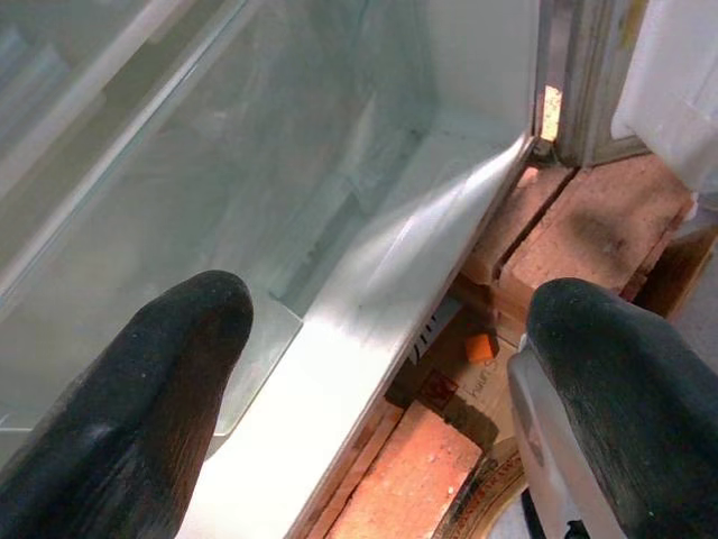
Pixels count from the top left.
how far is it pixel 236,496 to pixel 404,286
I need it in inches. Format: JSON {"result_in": 7.6}
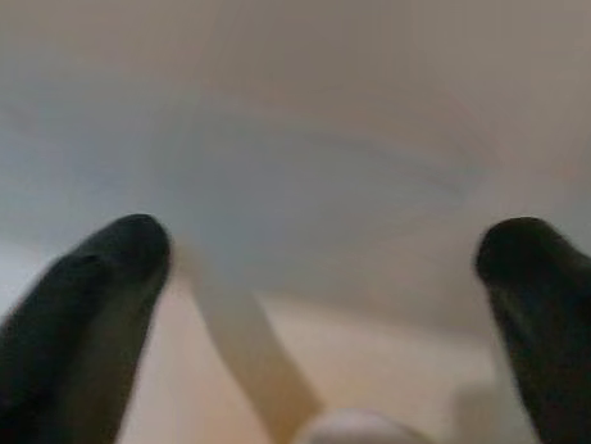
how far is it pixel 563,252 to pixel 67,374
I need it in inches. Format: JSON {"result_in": 3.0}
